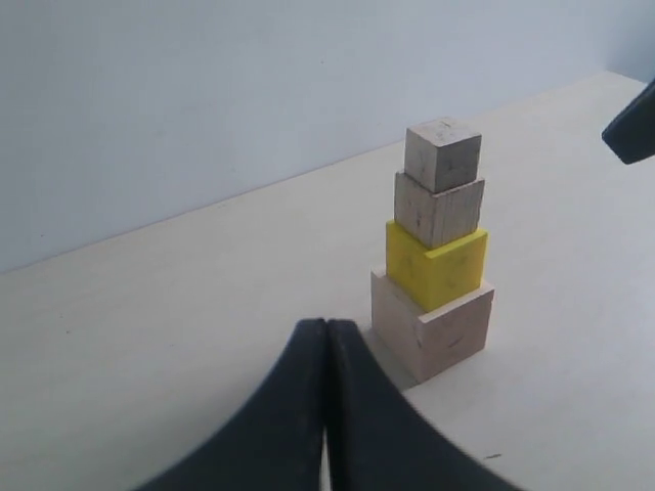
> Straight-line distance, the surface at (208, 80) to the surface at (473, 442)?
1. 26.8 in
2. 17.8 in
2
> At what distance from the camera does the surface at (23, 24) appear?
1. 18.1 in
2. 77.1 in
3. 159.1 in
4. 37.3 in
1
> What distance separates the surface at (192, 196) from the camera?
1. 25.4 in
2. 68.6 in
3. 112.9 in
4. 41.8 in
1
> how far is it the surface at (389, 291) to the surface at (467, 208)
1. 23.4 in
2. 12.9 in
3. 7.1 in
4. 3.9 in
4
